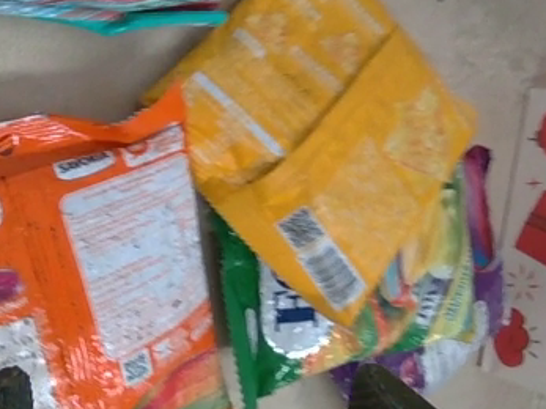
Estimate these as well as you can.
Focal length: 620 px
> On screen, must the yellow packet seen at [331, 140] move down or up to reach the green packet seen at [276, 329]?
Down
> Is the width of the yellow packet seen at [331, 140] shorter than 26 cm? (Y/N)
Y
